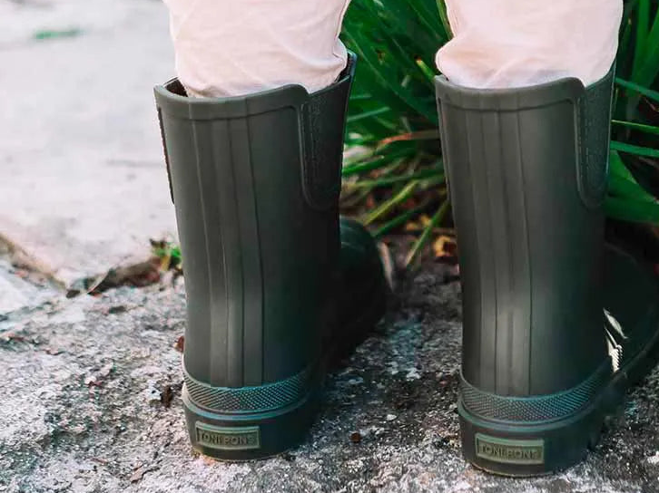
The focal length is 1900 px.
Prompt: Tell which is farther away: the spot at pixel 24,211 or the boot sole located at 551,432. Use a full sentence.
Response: Of the spot at pixel 24,211 and the boot sole located at 551,432, the one with the larger depth is the spot at pixel 24,211.

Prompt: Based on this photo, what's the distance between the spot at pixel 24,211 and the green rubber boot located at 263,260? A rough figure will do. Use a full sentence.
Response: Measured in 3D, the distance from the spot at pixel 24,211 to the green rubber boot located at 263,260 is 43 cm.

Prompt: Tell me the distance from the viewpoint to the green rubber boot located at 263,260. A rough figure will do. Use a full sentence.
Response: The image puts the green rubber boot located at 263,260 at a depth of 112 cm.

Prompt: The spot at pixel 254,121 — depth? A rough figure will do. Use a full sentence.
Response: Measured from the camera, the spot at pixel 254,121 is 110 cm away.

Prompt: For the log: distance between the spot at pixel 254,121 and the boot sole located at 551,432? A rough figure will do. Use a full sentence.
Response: A string stretched from the spot at pixel 254,121 to the boot sole located at 551,432 would measure 25 cm.

